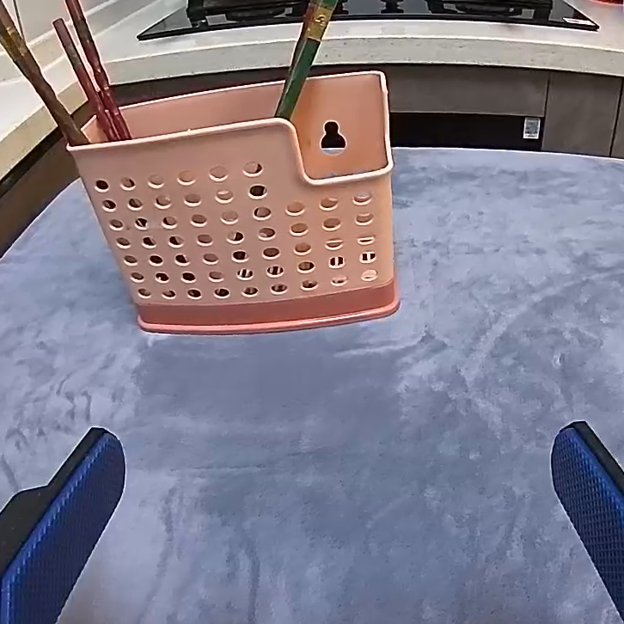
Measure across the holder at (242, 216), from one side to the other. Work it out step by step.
Real span: about 15.7 cm
Edge pixels: (224, 92), (259, 331)
Span in the image = sqrt((259 - 224)^2 + (331 - 92)^2) = 242 px
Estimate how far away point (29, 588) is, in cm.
6.7
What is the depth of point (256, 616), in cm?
20.9
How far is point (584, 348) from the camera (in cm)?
31.0
